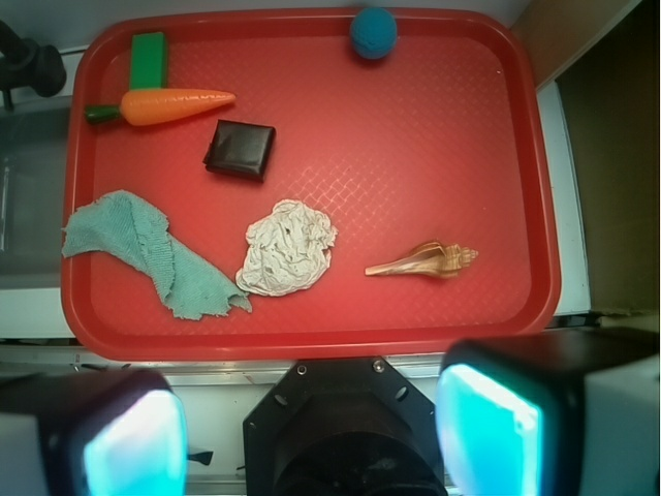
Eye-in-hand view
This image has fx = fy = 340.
Estimate the distance from the camera to the blue ball at (x=373, y=31).
a: 11.0 inches
b: 7.8 inches
Answer:
a
Check: the crumpled white paper wad at (x=289, y=248) nearer than 4.3 inches to camera?
a: No
b: Yes
Answer:
a
Is the black block at (x=241, y=151) more than 20 inches from where the picture was taken?
a: Yes
b: No
Answer:
b
Would you say the green block at (x=148, y=58) sits under 8.8 inches away from the camera?
a: No
b: Yes
Answer:
a
From where this photo was taken, how far away is the teal cloth at (x=144, y=252)?
a: 20.3 inches
b: 6.1 inches
c: 11.1 inches
d: 37.1 inches
Answer:
c
